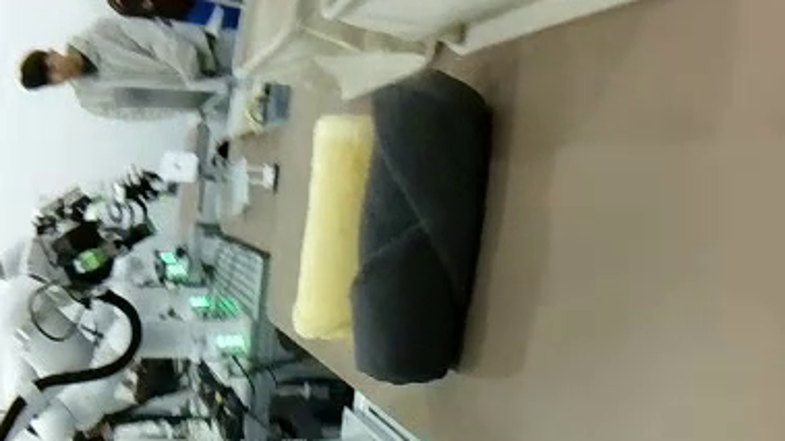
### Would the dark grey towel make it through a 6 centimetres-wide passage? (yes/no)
No

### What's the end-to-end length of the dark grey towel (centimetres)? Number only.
22

